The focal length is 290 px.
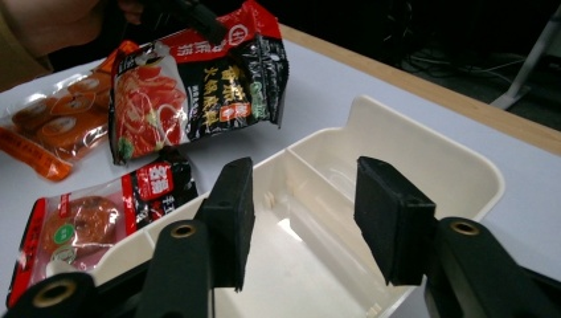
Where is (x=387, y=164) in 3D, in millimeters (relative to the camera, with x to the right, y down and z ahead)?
(35, 2, 94)

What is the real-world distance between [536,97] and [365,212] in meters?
1.892

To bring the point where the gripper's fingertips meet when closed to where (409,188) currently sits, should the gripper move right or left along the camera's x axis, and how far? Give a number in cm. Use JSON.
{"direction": "right", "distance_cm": 2.6}

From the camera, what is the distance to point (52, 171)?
31.7 centimetres

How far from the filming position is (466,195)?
0.610 feet

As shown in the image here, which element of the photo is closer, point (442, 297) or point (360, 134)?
point (442, 297)

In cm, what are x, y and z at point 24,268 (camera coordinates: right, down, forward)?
(-20.8, 8.9, 23.3)

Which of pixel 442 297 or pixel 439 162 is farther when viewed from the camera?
pixel 439 162

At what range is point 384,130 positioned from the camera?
22.6cm

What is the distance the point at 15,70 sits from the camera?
0.294 metres

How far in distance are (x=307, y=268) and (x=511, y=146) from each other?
26.2 centimetres

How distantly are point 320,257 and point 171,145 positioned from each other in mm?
189

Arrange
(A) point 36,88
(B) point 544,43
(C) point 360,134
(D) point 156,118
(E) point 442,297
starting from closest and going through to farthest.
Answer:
1. (E) point 442,297
2. (C) point 360,134
3. (D) point 156,118
4. (A) point 36,88
5. (B) point 544,43

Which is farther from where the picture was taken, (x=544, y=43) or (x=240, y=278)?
(x=544, y=43)

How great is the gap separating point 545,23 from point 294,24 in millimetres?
1342

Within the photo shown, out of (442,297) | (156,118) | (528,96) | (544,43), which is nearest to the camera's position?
(442,297)

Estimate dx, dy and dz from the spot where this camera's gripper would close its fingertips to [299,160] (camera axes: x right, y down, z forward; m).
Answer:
(0.007, -0.005, 0.120)

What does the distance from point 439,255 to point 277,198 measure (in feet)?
0.668

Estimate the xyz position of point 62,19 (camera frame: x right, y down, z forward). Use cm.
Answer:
(-21.5, -13.8, 28.2)

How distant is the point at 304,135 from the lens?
33.9 centimetres

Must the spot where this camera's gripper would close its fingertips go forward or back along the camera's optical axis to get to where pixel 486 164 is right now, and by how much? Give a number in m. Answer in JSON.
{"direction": "forward", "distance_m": 0.060}

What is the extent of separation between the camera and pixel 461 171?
187mm

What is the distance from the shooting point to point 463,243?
2.43 inches

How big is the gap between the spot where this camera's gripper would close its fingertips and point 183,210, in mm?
131

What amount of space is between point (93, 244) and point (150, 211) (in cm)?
5.0

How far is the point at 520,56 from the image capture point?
1.673m

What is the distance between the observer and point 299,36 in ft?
1.882
